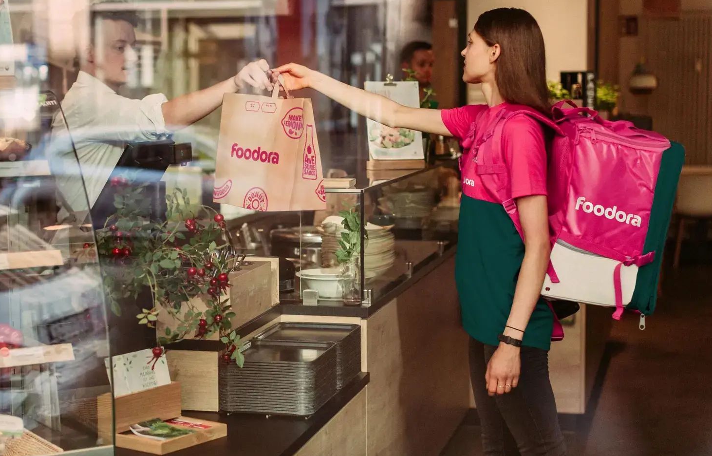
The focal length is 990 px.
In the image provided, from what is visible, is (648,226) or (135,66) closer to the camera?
(648,226)

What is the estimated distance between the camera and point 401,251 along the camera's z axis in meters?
4.22

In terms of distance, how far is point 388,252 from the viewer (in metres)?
3.89

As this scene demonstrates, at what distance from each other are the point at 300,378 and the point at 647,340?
523cm

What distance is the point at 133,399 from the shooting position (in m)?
2.50

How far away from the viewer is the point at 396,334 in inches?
145

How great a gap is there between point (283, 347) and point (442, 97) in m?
5.08

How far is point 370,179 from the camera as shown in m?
3.74

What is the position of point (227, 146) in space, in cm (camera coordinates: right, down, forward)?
(-35, -22, 271)

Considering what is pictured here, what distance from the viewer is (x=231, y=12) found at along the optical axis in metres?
9.86

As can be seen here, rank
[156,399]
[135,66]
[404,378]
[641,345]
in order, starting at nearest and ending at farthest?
[156,399], [404,378], [641,345], [135,66]

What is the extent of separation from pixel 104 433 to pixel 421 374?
2.10m

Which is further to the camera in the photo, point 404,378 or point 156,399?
point 404,378

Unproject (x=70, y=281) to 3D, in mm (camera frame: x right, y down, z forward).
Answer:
(-656, 123, 2251)

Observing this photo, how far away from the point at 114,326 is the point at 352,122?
6391 mm

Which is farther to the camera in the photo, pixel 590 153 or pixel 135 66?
pixel 135 66

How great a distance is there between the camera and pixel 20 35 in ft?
31.6

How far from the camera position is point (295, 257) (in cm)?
335

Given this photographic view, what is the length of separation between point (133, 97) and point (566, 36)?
15.7ft

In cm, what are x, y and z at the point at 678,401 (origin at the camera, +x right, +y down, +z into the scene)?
(181, 97, 569)

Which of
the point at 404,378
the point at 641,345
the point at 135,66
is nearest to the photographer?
the point at 404,378

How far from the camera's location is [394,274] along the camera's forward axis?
3.92 meters

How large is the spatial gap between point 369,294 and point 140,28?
7262 millimetres
